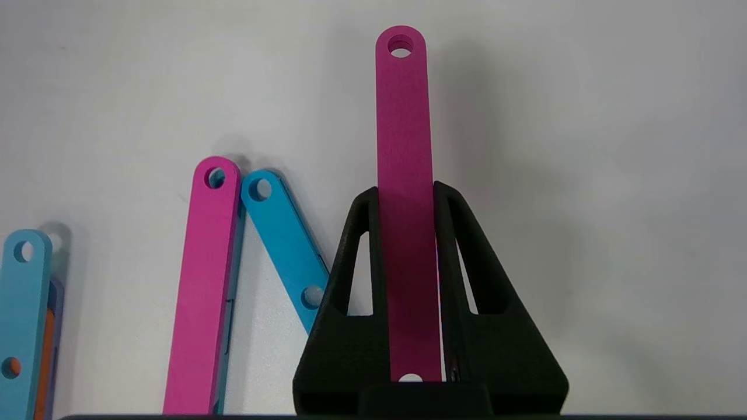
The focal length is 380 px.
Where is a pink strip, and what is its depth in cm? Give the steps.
Position in the image: (403, 114)
Edge pixels: (398, 26), (414, 373)
Size in pixels = √((414 - 398)² + (373 - 26)²) = 347 px
Physical size ≈ 11.6 cm
Depth = focal length · physical size / size in pixels = 380 · 11.6 / 347 = 12.7 cm
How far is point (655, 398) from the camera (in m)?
0.147
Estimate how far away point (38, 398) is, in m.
0.166
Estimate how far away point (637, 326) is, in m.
0.150
